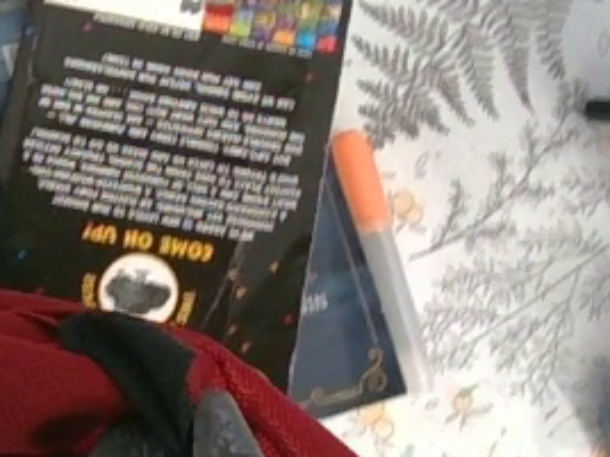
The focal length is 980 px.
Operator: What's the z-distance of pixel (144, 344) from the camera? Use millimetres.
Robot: 133 mm
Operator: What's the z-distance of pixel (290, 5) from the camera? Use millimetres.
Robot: 406 mm
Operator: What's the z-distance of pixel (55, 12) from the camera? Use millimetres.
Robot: 389 mm
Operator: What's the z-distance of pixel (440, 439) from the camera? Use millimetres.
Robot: 444 mm
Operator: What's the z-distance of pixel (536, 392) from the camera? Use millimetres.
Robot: 457 mm
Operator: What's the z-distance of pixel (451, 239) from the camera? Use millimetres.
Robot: 458 mm
